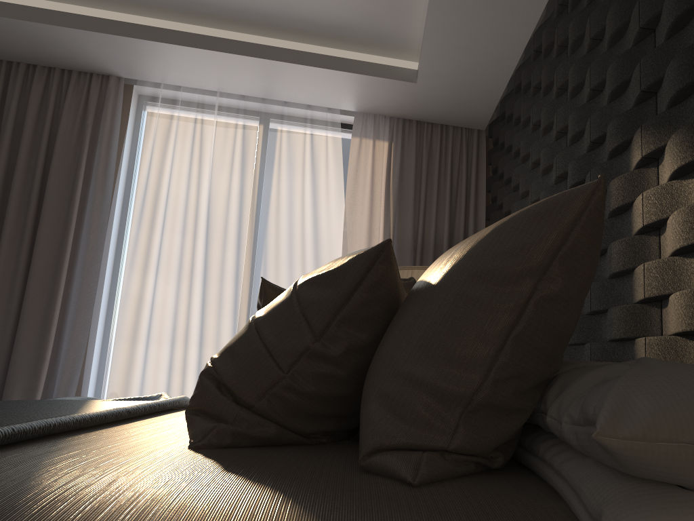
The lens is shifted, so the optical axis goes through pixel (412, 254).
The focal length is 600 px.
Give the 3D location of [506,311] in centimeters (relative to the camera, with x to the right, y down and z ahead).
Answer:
(15, 9, 93)

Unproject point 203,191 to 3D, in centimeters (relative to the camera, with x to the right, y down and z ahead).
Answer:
(-137, -41, 390)

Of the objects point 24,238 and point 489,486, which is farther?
point 24,238

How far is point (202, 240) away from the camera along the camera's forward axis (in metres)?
3.85

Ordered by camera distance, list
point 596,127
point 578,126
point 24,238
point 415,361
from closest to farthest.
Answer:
point 415,361, point 596,127, point 578,126, point 24,238

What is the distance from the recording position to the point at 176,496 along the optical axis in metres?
0.73

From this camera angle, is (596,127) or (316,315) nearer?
(316,315)

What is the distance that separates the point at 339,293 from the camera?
1.12 m

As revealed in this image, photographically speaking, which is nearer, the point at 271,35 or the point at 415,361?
the point at 415,361

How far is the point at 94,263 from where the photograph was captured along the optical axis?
140 inches

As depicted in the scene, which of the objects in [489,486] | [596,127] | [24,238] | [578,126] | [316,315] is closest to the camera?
[489,486]

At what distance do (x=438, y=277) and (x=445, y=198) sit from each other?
10.6 feet

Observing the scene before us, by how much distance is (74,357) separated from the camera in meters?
3.43

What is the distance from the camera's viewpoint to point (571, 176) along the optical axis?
228 centimetres

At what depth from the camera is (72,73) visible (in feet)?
12.3

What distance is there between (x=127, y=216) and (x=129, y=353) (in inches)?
33.4

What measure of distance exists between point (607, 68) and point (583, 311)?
85cm

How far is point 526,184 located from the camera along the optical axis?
9.95ft

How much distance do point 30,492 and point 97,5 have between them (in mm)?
3390

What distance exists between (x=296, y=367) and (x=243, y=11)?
2.80 meters

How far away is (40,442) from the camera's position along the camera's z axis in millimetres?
1050

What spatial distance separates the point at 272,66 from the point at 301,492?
3222 mm

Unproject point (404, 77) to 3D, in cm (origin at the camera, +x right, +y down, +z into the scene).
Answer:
(-5, -109, 367)
